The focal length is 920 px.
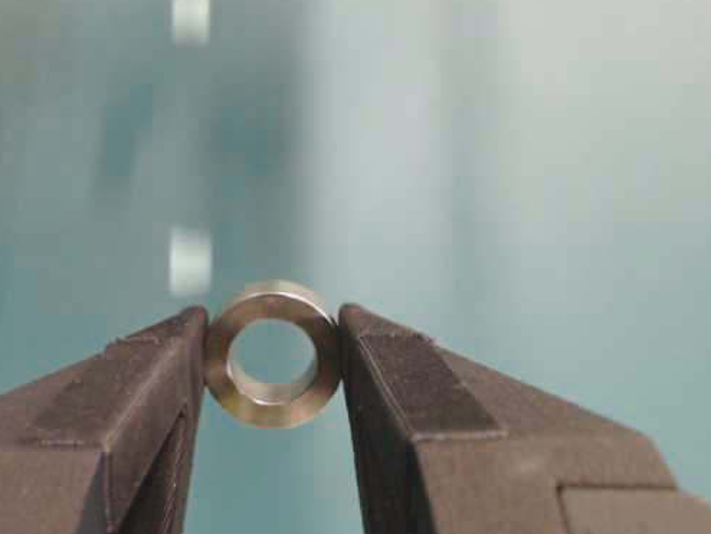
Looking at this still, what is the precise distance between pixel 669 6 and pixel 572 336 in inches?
5.28

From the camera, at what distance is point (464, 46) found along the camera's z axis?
31.7cm

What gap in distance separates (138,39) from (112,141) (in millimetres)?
38

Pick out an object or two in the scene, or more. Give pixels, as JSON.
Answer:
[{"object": "washer", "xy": [264, 403]}]

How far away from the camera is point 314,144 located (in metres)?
0.294

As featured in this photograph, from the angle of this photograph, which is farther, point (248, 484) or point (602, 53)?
point (602, 53)

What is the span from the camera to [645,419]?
27.0 cm

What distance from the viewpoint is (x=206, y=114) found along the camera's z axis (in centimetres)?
29.2

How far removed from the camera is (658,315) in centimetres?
28.6

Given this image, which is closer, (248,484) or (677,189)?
(248,484)

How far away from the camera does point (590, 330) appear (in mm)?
281

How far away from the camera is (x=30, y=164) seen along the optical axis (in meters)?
0.274

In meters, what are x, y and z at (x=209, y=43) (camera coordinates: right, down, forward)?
(-0.048, -0.074, 0.302)

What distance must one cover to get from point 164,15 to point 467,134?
10.7 cm

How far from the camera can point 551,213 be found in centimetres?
29.6

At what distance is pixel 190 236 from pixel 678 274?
0.152m

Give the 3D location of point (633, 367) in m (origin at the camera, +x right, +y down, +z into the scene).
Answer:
(0.083, 0.030, 0.277)

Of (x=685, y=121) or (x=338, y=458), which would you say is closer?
(x=338, y=458)
